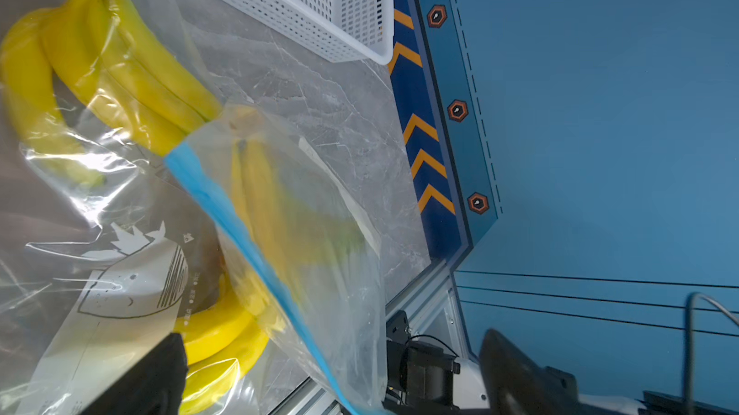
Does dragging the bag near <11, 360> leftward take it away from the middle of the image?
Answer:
yes
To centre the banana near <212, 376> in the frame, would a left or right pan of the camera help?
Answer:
left
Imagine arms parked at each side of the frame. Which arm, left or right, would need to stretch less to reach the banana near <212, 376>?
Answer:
left
